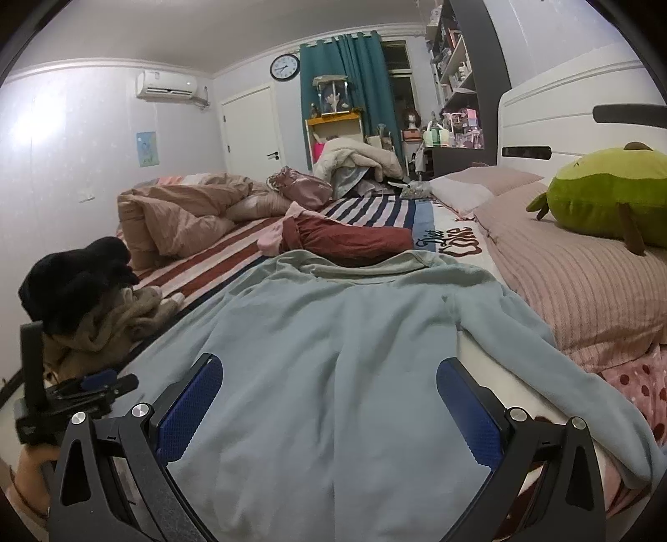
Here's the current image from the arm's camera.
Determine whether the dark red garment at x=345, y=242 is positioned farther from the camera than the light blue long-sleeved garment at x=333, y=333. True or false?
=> True
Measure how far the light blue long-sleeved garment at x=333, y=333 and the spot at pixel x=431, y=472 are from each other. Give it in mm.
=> 194
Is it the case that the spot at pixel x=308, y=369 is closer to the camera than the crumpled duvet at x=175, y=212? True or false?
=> True
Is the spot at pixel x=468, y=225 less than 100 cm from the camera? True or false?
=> True
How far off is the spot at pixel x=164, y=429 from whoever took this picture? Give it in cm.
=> 6.4
